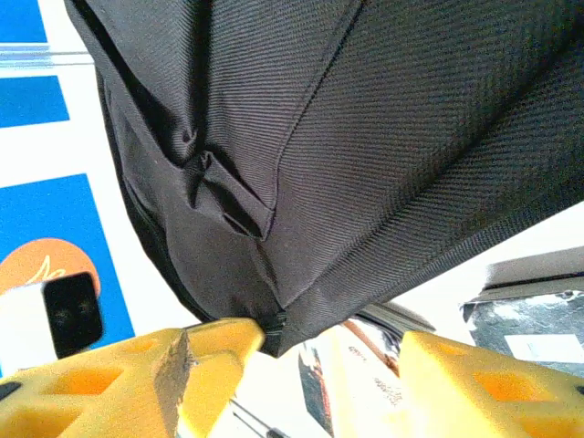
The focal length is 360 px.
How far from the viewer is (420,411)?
0.08m

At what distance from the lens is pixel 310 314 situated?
0.19 meters

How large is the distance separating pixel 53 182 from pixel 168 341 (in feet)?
2.34

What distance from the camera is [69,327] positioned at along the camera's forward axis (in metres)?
0.19

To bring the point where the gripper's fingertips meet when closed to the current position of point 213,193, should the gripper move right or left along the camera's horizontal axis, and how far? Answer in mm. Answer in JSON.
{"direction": "left", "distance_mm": 44}

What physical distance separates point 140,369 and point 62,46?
2.734 feet

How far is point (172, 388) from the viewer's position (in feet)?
0.28

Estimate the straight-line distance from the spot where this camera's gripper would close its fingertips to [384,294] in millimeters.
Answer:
63

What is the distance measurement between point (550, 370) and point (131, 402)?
80mm

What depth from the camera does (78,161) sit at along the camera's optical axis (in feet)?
2.24

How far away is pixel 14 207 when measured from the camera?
62.4 cm

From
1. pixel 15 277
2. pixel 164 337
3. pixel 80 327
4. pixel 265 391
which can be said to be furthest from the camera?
pixel 15 277

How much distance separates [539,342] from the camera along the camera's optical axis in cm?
13.1

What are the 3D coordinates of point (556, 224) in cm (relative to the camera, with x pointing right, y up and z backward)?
(9.7, -0.2, -12.9)

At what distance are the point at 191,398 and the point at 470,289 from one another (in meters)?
0.14

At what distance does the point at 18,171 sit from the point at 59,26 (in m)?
0.27

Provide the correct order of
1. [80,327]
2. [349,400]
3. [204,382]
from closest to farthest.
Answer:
[204,382] < [80,327] < [349,400]

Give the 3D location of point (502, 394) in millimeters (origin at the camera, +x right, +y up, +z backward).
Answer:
(42, -35, -71)

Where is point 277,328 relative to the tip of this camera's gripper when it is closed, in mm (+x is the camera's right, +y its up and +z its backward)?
(-9, -34, -128)

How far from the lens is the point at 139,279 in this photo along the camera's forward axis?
68.2cm

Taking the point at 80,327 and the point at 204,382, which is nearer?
the point at 204,382

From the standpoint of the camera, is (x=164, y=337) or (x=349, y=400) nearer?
(x=164, y=337)

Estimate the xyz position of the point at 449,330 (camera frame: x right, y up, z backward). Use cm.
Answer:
(8.2, -5.7, -18.4)

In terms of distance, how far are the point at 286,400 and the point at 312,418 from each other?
0.06m

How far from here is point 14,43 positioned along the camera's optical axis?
2.136 feet

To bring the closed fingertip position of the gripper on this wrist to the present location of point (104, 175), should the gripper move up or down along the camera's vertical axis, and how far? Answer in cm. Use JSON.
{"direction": "up", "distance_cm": 11.9}

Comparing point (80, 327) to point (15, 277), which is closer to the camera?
point (80, 327)
